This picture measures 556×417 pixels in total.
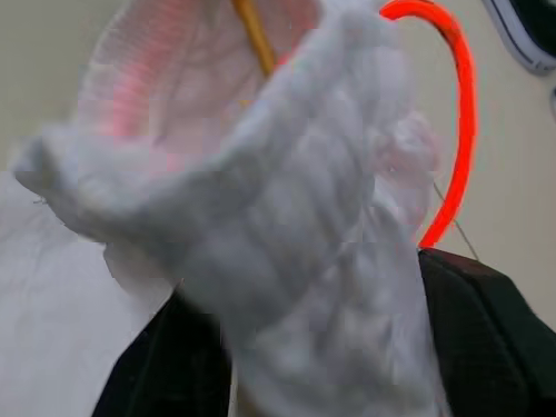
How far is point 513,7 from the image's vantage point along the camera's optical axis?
0.458 m

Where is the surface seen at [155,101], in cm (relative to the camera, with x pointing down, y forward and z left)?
(-2.1, 8.5, 2.4)

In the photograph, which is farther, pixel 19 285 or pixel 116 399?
pixel 19 285

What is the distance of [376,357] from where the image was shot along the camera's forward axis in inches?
2.65

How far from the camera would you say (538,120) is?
42.8 centimetres

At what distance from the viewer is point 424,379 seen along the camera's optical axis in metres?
0.071

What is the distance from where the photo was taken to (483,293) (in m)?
0.066

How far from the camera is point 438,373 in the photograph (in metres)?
0.075

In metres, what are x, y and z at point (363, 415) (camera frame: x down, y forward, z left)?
(0.033, 0.067, -0.013)

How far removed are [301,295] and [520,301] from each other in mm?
35

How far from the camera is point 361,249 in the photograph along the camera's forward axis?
7.0cm

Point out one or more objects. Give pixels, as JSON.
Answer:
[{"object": "cloth", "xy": [303, 247]}, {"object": "thin gold-orange wire hanger", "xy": [241, 15]}]

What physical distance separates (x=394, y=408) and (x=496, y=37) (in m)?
0.494

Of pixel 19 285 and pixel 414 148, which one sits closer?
pixel 414 148

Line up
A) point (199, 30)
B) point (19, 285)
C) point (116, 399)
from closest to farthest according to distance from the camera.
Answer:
point (116, 399)
point (199, 30)
point (19, 285)

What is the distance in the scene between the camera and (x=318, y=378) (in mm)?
64

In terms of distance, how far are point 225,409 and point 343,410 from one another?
0.062 ft

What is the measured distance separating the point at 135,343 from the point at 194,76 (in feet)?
0.173
